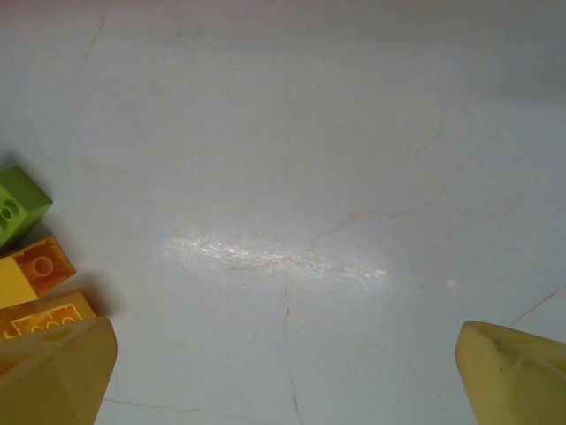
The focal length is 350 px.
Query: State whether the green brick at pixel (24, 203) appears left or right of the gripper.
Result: left
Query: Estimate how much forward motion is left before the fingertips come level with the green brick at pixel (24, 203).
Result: 12.0 cm
